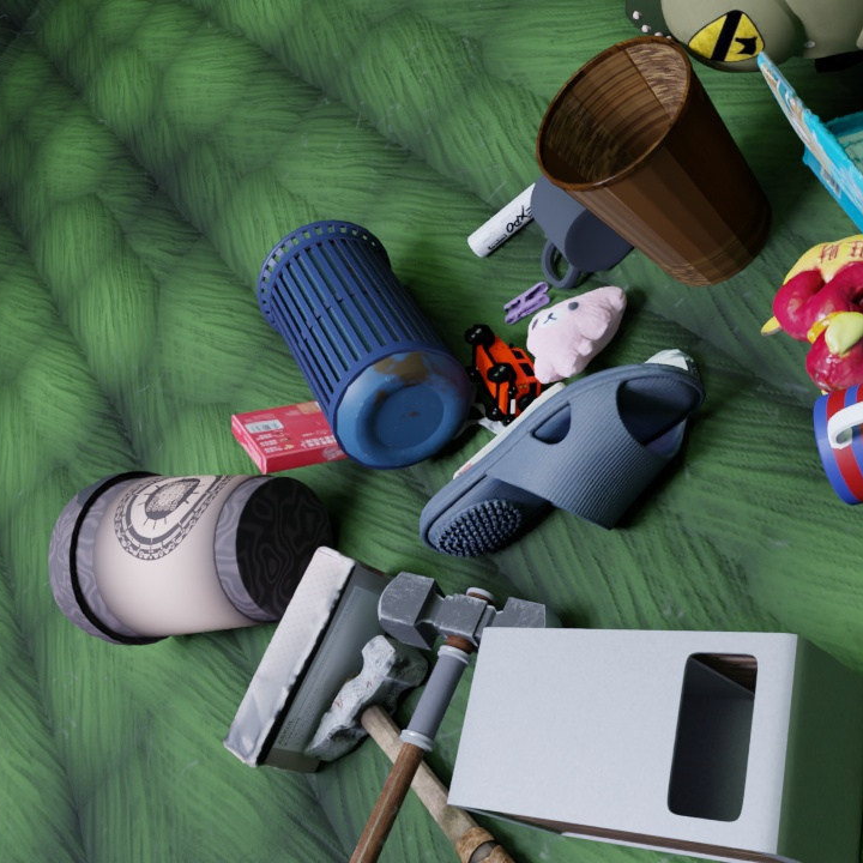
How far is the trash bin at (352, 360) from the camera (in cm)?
102.7
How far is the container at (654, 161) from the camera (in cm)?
85.8
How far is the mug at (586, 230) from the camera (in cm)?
98.1
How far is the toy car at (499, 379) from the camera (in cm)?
96.3
